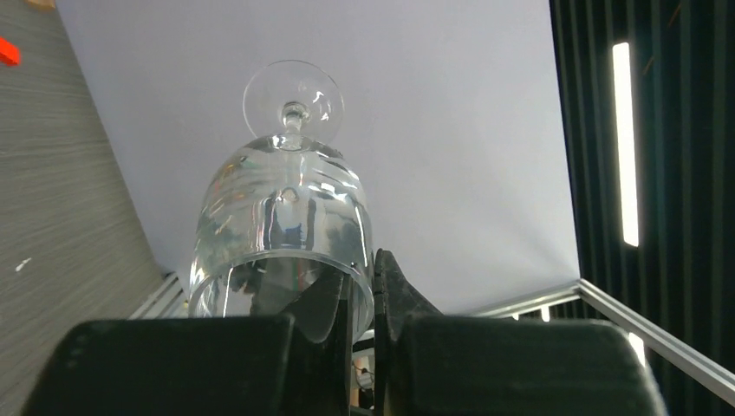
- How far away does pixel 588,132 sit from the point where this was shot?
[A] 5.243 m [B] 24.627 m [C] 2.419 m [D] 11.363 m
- [C] 2.419 m
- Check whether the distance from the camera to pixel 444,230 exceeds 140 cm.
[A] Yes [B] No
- [B] No
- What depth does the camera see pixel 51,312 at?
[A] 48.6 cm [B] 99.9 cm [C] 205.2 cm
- [A] 48.6 cm
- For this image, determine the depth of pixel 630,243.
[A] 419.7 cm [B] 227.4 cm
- [B] 227.4 cm
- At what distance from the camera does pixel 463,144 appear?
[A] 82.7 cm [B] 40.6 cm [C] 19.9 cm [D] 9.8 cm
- [A] 82.7 cm
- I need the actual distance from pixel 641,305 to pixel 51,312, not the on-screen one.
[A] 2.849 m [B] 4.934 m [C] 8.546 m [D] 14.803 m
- [A] 2.849 m
